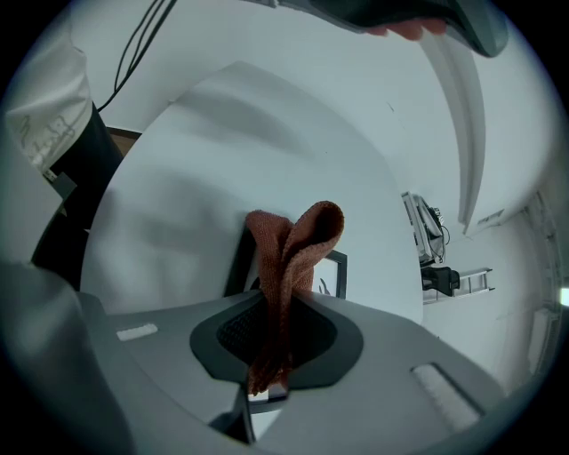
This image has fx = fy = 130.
The front-to-back separation from pixel x=216, y=230 back to pixel x=235, y=184 is 0.025 meters.
Between pixel x=276, y=186 and pixel x=226, y=235, the one closer to the camera is pixel x=226, y=235.
Along the camera's viewing axis, pixel x=224, y=201 is 0.132 meters out.
The direct distance between pixel x=190, y=154 and pixel x=197, y=193 works out to 0.055 meters.
The distance between the camera and pixel x=197, y=193 comes out to 0.120 meters.
Measured in 3D, the distance from pixel x=224, y=201 to pixel x=226, y=235 is 0.036 meters.
